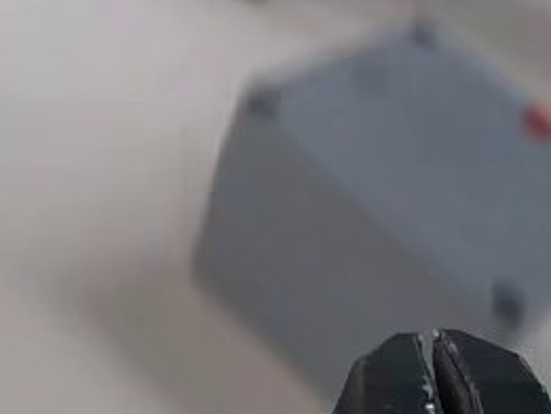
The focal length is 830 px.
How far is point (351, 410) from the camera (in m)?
0.077
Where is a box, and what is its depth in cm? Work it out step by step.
Position in the image: (412, 208)
Opposite edges: (253, 91), (529, 331)
Apparent size = sqrt((529 - 253)**2 + (331 - 91)**2) = 366 px
True size ~ 7.9 cm
Distance from the camera = focal length * true size / apparent size = 830 * 7.9 / 366 = 17.9 cm
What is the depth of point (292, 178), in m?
0.184
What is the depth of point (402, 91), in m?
0.207
